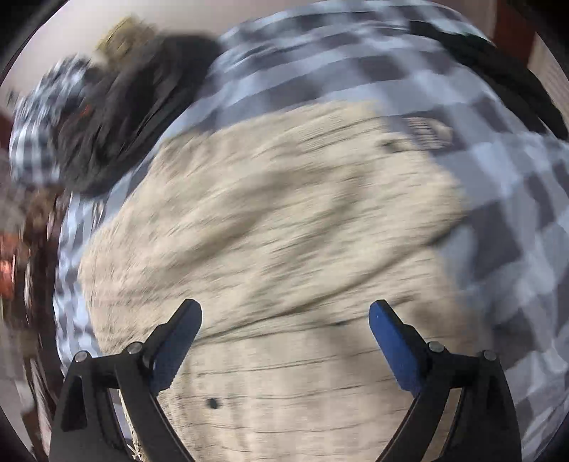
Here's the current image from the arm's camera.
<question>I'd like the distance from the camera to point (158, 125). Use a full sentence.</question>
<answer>The image puts point (158, 125) at a depth of 17.1 inches.</answer>
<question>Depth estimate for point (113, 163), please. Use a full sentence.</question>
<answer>In camera coordinates, point (113, 163) has a depth of 18.1 inches.</answer>
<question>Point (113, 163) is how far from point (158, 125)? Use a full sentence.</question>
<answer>In the real scene, point (158, 125) and point (113, 163) are separated by 7.4 inches, point to point.</answer>
